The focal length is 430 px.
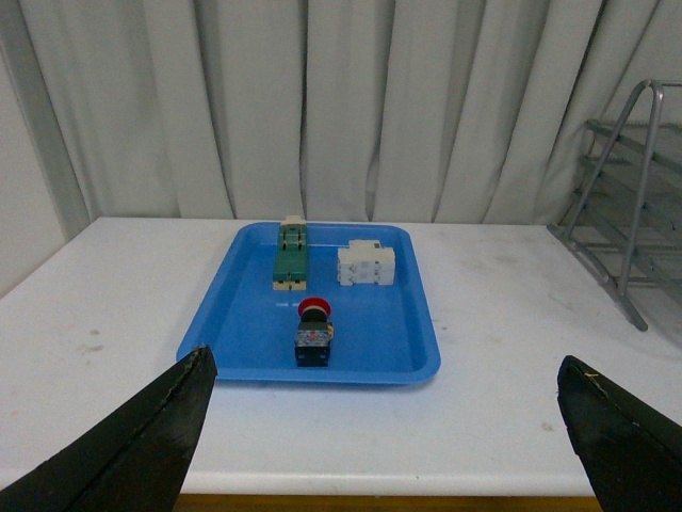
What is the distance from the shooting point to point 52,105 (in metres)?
0.648

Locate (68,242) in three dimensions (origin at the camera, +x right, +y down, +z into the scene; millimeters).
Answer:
(-449, -32, 697)

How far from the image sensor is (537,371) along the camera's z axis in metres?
0.457

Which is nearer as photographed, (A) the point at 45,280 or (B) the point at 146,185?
(A) the point at 45,280

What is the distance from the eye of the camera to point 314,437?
383 millimetres

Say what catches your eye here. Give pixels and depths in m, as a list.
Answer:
- blue tray (410, 320): 0.501 m
- button (313, 333): 0.451 m

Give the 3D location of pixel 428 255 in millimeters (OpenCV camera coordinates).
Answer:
(139, -10, 671)

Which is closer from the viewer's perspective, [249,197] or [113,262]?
[113,262]

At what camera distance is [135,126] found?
66.6cm

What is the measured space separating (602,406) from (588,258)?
649 mm

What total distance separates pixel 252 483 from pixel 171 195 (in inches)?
21.24

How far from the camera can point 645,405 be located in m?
0.080

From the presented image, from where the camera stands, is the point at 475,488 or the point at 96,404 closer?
the point at 475,488

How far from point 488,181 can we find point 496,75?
0.167 m

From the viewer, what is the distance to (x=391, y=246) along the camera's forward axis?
65.0cm

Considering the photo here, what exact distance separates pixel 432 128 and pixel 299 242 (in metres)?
0.272

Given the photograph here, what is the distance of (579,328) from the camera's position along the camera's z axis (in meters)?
0.520

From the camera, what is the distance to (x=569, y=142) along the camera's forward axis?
0.657m
